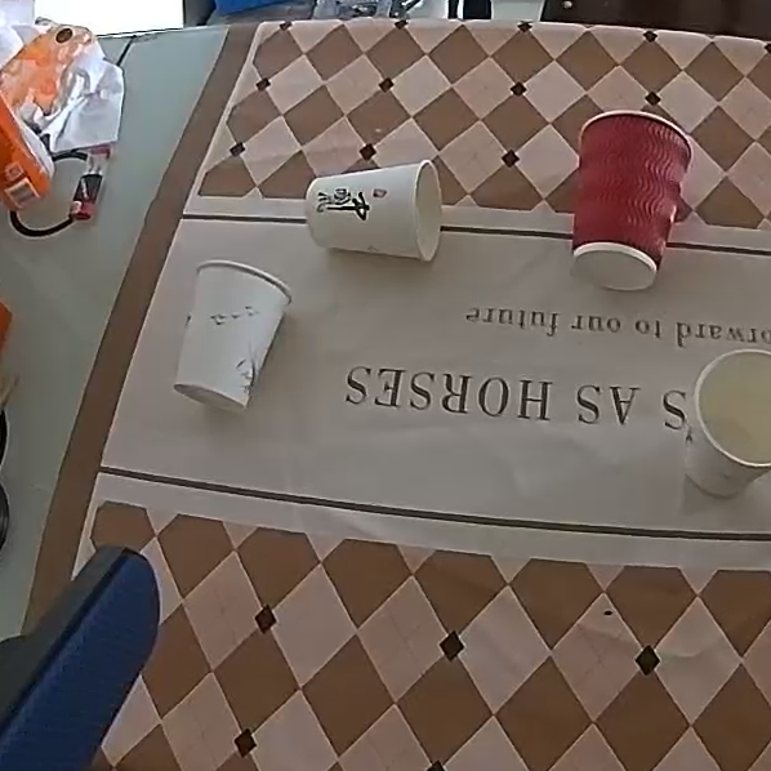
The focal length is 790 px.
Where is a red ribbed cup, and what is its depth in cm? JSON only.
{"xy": [629, 199], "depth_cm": 54.0}
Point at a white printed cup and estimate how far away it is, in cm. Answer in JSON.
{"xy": [377, 208], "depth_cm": 55.7}
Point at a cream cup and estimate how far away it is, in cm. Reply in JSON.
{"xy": [748, 422], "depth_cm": 46.1}
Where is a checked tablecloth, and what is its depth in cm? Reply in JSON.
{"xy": [472, 682], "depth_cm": 44.7}
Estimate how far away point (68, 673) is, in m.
0.083
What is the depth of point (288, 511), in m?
0.508
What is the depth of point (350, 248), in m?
0.585
